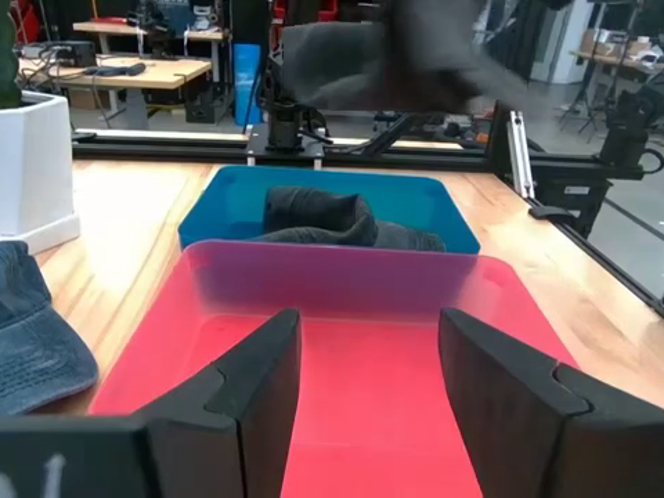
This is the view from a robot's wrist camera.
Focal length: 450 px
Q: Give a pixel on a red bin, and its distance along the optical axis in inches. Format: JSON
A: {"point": [342, 388], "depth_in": 12}
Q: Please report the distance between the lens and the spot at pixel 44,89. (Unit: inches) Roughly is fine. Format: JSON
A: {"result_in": 72}
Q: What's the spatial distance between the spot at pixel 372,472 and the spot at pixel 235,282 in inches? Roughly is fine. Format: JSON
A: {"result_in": 7}
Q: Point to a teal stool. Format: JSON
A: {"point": null}
